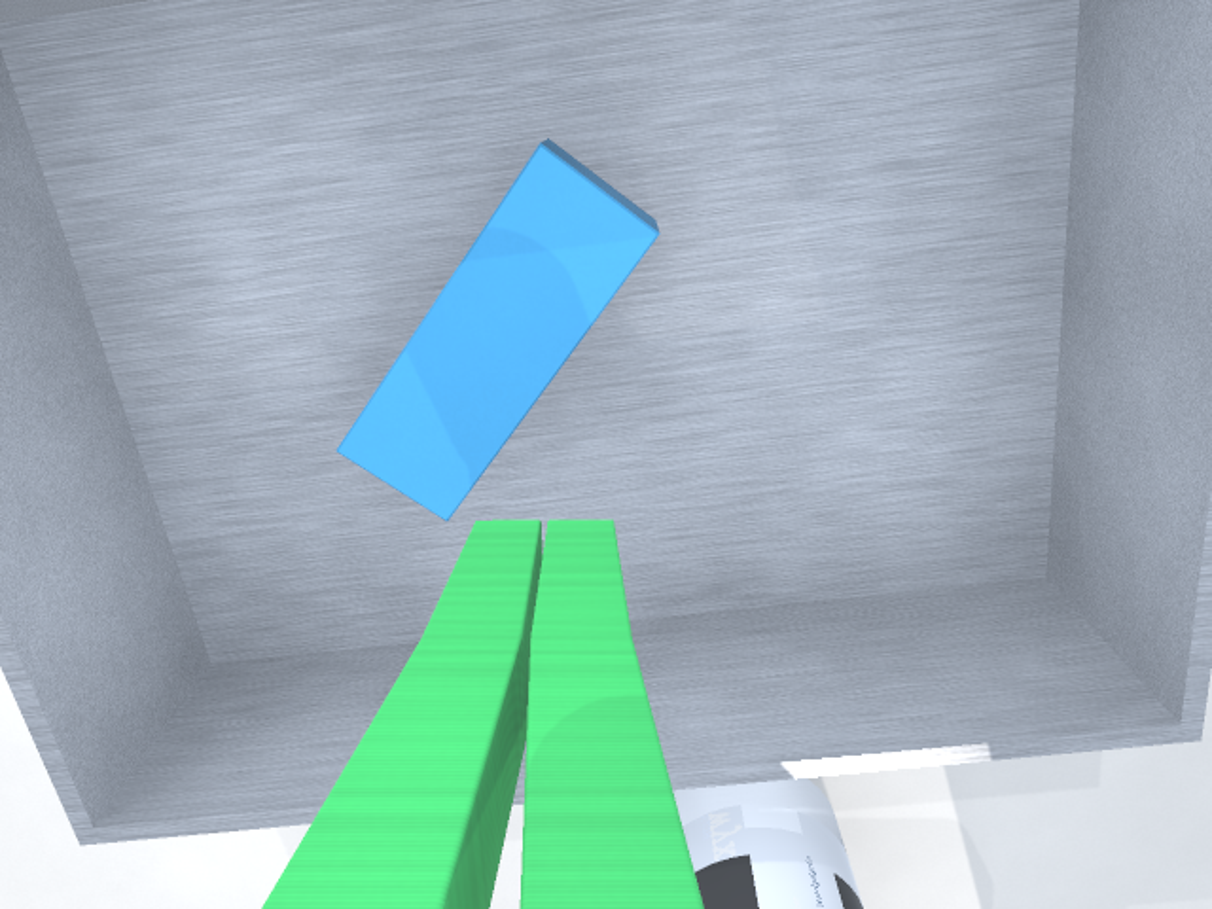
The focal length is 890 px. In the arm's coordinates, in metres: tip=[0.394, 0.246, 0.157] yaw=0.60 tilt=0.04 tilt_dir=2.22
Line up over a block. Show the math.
Block: pixel (500, 330)
Where the gripper would land: (571, 401)
Offset right in the picture ≈ -0.012 m
Offset up in the picture ≈ 0.020 m
Picture right, in the arm's axes = (cos(yaw), sin(yaw)) = (cos(0.60), sin(0.60)) = (0.825, 0.565)
Picture up, in the arm's axes = (-sin(yaw), cos(yaw)) = (-0.565, 0.825)
Move = offset right × picture right + offset up × picture up = -0.012 × (0.825, 0.565) + 0.020 × (-0.565, 0.825) = (-0.021, 0.010) m
Target = tip + move = (0.394, 0.246) + (-0.021, 0.010) = (0.373, 0.256) m
Distance to move = √((-0.021)² + 0.010²) = 0.023 m
Lined up before moving (within 0.02 m)? 0.023 ≥ 0.02, so no
